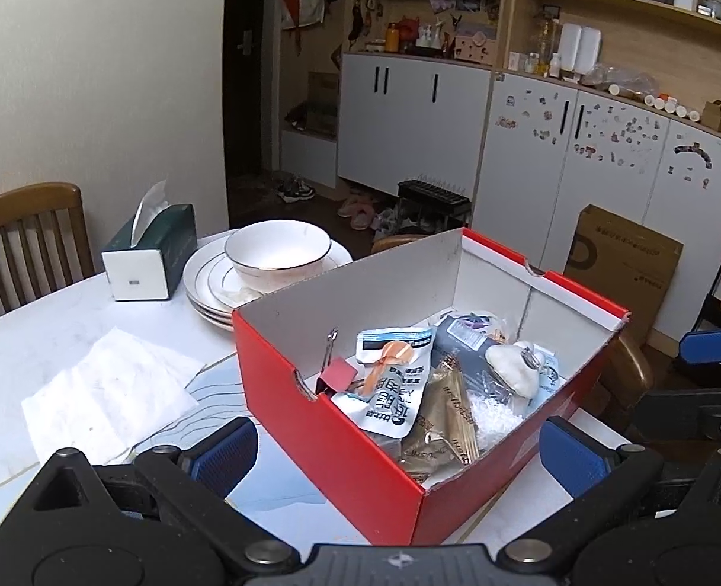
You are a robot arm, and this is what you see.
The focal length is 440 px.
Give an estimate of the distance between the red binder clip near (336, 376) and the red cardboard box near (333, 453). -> 11 centimeters
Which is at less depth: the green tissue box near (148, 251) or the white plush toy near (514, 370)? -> the white plush toy
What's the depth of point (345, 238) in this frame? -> 247 centimeters
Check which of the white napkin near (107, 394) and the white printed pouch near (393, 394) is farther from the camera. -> the white napkin
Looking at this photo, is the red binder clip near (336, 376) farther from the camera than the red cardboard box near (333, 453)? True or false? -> true
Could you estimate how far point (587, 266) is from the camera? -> 166 centimeters
